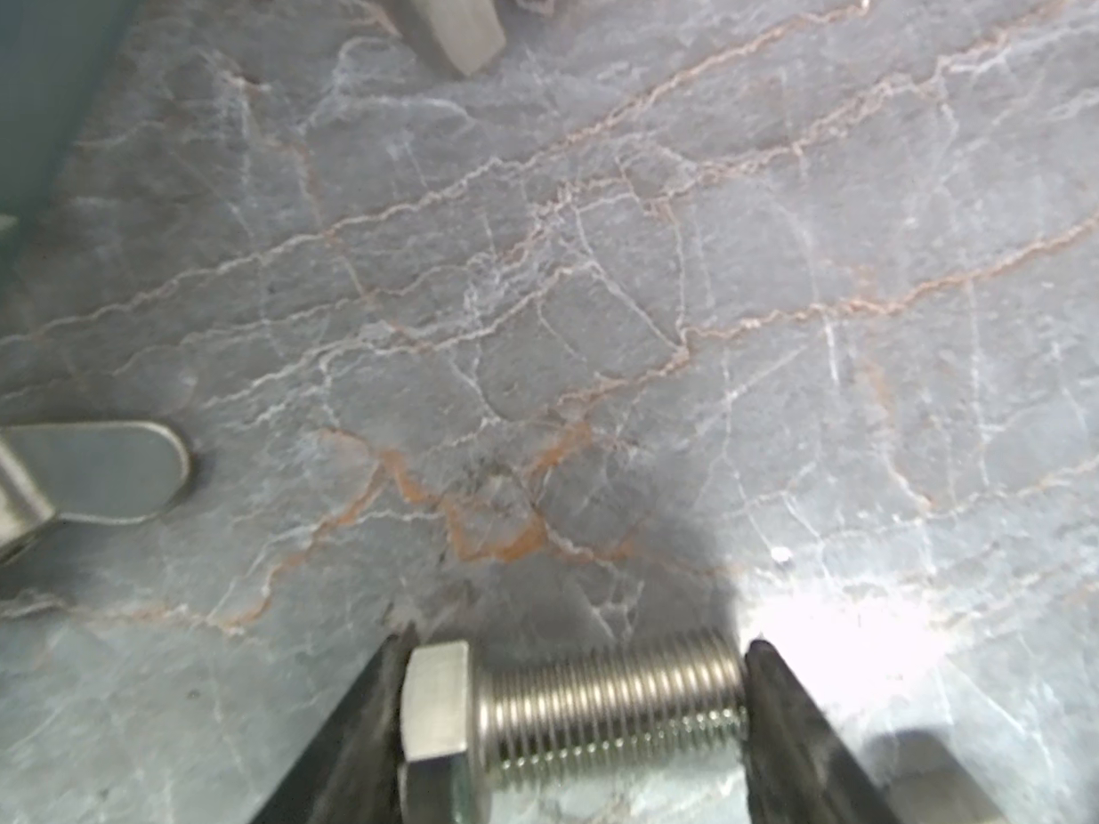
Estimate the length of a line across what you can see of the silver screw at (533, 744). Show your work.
True size ≈ 4.8 cm
Edge pixels: (403, 750), (738, 737)
Size in the image = sqrt((738 - 403)^2 + (750 - 737)^2) = 335 px
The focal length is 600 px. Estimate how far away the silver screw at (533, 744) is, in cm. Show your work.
Distance = focal length * true size / size in the image = 600 * 4.8 / 335 = 8.6 cm
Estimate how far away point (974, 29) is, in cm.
10.0
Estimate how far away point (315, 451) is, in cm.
10.0
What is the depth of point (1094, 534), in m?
0.105
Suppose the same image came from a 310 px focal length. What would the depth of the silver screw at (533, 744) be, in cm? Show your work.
Distance = focal length * true size / size in the image = 310 * 4.8 / 335 = 4.4 cm
